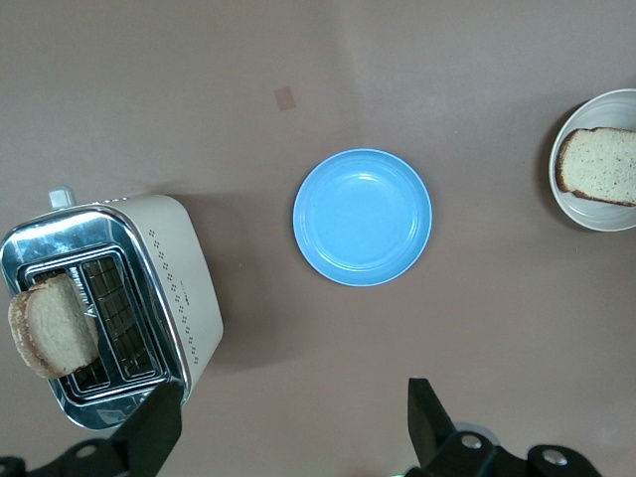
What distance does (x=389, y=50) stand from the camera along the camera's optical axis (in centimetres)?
53.0

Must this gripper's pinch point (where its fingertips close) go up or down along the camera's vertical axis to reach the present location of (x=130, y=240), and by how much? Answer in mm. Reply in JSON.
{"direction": "up", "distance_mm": 64}

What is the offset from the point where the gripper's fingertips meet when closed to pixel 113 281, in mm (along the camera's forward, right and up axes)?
(254, -216, 19)

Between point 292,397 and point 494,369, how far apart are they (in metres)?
0.332

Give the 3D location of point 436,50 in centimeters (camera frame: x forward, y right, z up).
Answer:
(53.1, 16.1, 26.7)

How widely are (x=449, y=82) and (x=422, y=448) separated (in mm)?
528

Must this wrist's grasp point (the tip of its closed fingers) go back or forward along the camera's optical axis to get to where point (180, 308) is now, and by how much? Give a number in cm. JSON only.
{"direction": "forward", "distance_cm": 27.4}

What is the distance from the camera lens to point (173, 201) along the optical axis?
0.530 meters

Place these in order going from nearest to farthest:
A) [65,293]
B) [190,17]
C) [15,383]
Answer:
[65,293]
[190,17]
[15,383]

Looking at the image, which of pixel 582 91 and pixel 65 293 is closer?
pixel 65 293

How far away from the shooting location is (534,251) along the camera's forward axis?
1.932 feet

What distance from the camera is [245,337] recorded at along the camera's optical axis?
60.7 centimetres

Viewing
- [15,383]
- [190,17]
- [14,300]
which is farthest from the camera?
[15,383]

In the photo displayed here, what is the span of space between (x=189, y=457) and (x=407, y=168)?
1.937 feet

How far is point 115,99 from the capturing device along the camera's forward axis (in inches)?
21.09

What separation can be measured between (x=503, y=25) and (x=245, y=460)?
78.0 centimetres

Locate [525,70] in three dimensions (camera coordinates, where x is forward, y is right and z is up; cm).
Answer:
(53.9, 28.8, 24.4)

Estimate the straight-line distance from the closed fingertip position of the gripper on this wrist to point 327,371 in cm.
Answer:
47.8

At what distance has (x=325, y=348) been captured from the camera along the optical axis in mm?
612

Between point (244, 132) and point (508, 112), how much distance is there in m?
0.378

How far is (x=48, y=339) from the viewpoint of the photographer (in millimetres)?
375

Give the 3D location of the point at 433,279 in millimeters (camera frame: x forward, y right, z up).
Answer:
(594, 174, -57)

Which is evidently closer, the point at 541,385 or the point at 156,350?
the point at 156,350

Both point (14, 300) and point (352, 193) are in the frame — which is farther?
point (352, 193)

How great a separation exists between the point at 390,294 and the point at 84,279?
0.407 m

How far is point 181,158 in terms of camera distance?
552mm

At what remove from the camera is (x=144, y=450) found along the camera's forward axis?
0.119m
